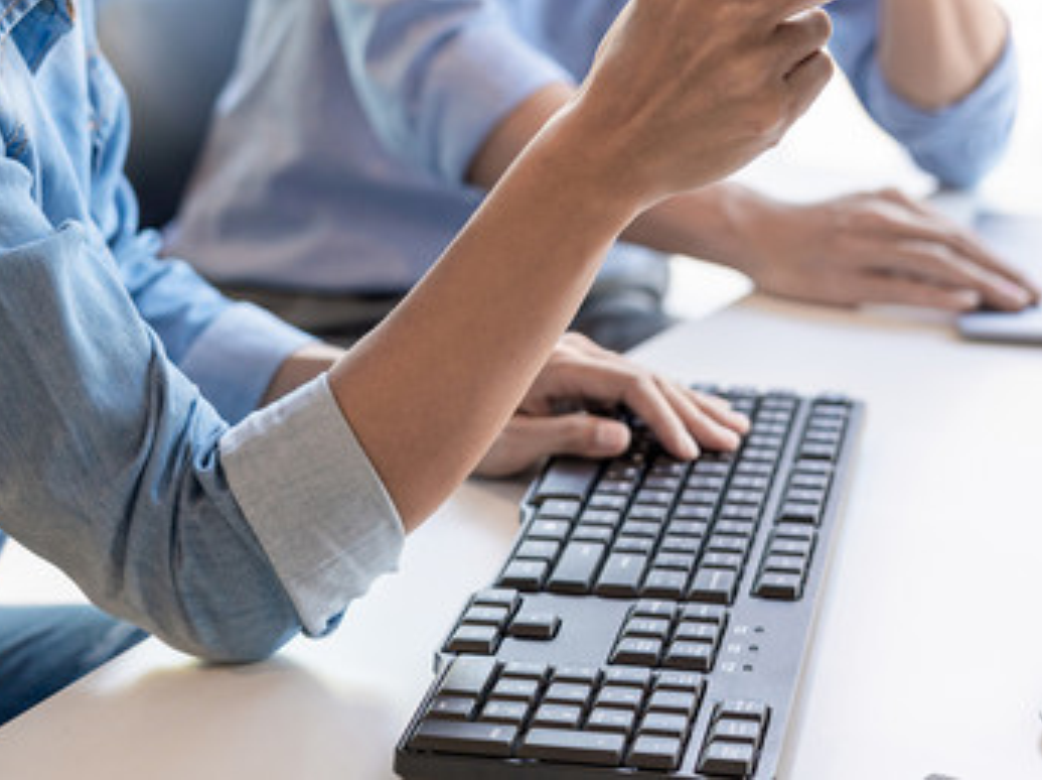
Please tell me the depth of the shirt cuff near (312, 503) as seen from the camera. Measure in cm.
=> 102.6 cm
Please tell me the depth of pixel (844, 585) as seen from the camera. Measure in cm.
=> 110.1 cm
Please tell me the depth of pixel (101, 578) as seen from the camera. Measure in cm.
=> 102.4 cm
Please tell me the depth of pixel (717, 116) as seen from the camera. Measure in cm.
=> 104.6 cm
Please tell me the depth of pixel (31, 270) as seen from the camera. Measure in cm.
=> 98.6 cm
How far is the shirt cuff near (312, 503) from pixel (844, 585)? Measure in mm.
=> 217 mm
